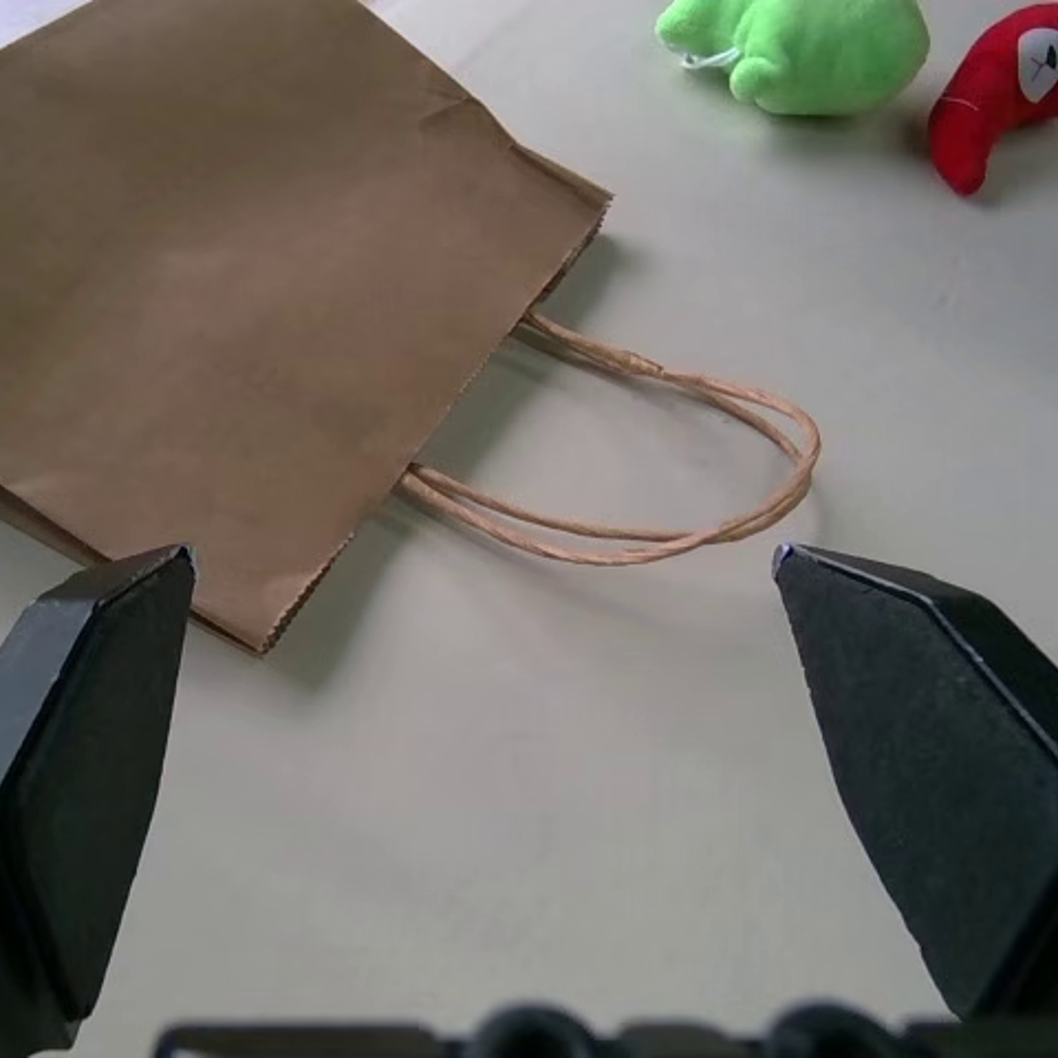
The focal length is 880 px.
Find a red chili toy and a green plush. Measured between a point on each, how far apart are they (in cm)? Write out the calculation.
Red chili toy: pixel (1043, 60), depth: about 32.7 cm
Green plush: pixel (799, 56), depth: about 32.1 cm
Gap in the image plane: about 9.6 cm
Depth gap = 32.7 - 32.1 = 0.6 cm
Distance = sqrt(gap in the image plane^2 + depth gap^2) = sqrt(9.6^2 + 0.6^2) = 9.6 cm
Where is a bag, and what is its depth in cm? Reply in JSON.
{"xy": [162, 281], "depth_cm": 22.7}
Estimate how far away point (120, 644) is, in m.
0.079
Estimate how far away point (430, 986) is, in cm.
16.2
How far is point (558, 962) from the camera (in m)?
0.166
